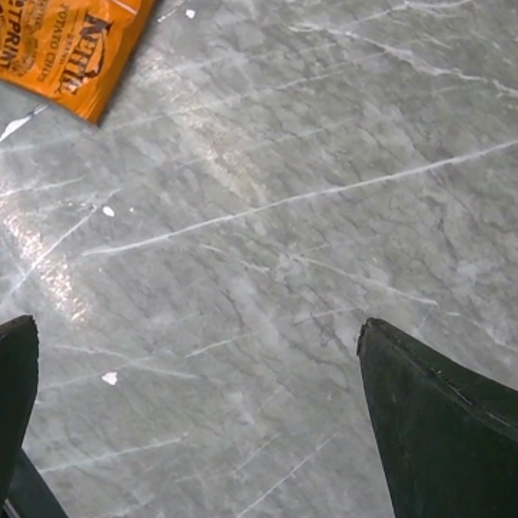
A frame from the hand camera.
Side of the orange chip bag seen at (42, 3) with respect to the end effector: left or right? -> left
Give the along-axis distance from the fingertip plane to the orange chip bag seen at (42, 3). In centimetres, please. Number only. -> 26.9
